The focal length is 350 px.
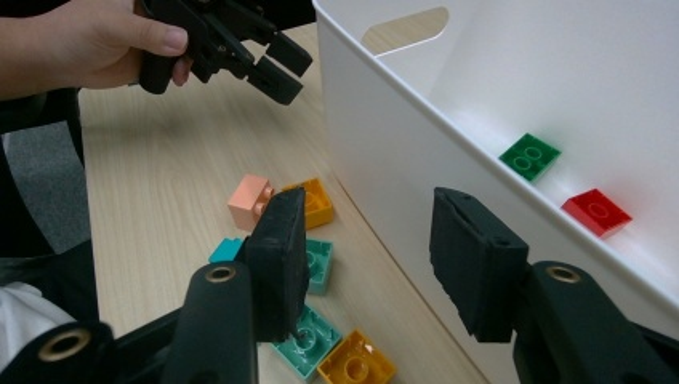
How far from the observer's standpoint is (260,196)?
0.848ft

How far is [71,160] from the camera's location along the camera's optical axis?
1217 mm

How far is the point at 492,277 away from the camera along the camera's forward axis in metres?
0.07

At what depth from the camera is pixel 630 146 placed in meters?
0.24

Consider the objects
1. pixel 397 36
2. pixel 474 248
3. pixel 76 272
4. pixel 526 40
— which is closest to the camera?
pixel 474 248

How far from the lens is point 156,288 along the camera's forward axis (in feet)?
0.80

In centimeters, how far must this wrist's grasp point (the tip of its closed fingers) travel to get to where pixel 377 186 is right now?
10.5

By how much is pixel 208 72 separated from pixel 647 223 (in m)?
0.33

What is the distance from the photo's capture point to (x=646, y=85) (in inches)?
8.59

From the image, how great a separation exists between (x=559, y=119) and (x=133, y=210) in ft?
1.16

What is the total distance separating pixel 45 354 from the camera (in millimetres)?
52

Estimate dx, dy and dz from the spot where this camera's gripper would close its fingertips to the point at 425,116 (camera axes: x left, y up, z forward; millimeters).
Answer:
(-25, 36, 23)

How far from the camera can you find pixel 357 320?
22.8cm

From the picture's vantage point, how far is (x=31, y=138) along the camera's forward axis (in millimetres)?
1299

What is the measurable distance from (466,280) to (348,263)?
0.592ft

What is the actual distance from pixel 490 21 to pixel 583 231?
24.5cm

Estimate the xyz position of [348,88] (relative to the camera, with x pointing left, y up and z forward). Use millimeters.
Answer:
(-5, 57, 192)

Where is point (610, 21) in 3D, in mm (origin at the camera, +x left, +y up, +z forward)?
(-175, 109, 222)

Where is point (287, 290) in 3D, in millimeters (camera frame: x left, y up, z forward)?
(11, -21, 74)

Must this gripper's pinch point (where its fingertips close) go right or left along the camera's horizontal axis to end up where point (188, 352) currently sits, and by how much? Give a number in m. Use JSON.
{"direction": "left", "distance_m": 0.031}

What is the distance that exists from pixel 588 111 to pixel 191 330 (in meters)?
0.30

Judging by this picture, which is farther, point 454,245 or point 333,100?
point 333,100

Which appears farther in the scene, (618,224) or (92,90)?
(92,90)

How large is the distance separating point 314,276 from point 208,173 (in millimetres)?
146

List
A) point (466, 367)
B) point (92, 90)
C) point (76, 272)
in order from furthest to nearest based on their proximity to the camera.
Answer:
1. point (92, 90)
2. point (76, 272)
3. point (466, 367)

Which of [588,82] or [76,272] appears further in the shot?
[76,272]

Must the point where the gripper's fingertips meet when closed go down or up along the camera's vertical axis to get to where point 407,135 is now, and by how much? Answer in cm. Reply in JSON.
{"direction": "up", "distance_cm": 3.2}
